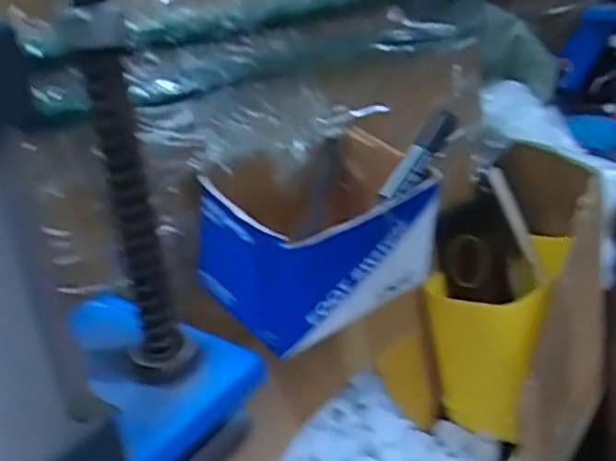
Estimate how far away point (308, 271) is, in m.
0.333
